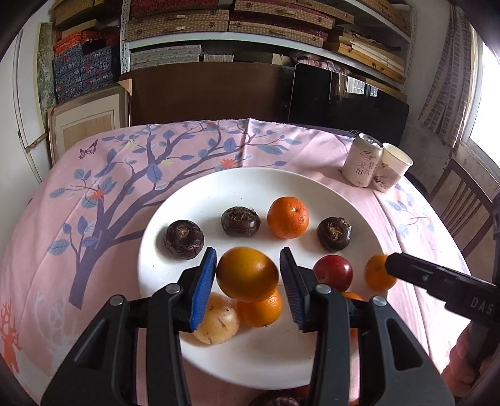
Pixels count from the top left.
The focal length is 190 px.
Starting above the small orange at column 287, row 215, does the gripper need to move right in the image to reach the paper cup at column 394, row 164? yes
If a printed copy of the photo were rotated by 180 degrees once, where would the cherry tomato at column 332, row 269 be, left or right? left
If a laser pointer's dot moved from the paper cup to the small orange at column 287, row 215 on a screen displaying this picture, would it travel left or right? left
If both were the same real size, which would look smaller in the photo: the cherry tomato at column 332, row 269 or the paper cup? the paper cup
